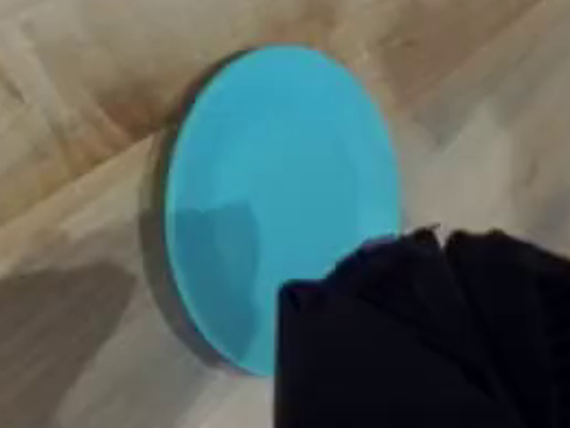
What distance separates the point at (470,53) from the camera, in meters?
0.370 m
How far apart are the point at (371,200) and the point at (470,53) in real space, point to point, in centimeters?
10.4 cm
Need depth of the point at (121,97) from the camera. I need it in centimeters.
23.7 cm
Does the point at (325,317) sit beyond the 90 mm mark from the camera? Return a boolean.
True
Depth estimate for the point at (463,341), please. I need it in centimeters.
15.6 cm
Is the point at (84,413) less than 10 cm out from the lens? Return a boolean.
False
